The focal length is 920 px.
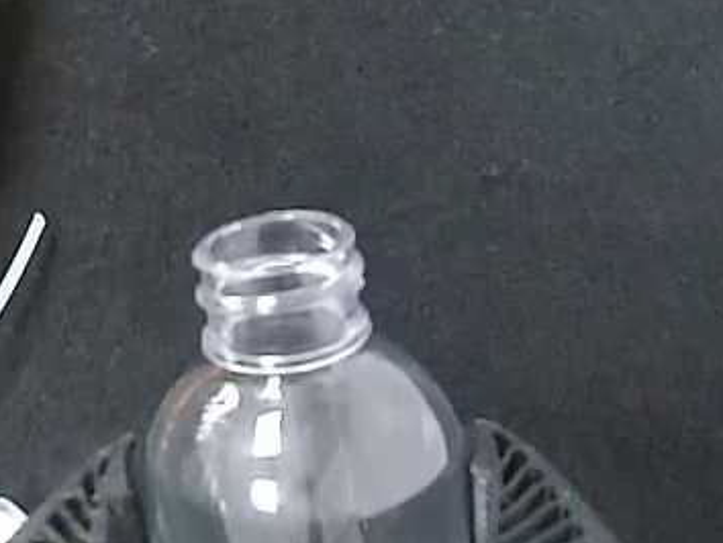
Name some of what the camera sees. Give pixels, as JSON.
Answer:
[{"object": "open-necked bottle", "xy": [276, 274]}]

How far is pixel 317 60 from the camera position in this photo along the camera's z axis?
272 mm

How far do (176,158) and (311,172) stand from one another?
3.7 centimetres

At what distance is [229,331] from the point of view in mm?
118

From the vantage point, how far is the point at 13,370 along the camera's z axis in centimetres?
22.0

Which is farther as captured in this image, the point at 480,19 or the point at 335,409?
the point at 480,19

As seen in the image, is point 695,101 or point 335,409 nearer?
point 335,409

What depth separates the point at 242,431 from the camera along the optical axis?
11.6 cm

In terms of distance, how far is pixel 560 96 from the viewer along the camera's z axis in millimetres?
280

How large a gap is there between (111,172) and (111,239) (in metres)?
0.020

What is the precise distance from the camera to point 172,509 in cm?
11.8

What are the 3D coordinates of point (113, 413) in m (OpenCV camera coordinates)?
(-0.060, 0.034, 0.219)

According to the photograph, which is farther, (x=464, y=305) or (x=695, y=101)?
(x=695, y=101)

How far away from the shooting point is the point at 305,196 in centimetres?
25.3

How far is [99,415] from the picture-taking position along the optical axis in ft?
0.717

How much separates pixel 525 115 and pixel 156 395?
0.134m

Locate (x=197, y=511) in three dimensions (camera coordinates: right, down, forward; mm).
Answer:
(-21, 31, 116)
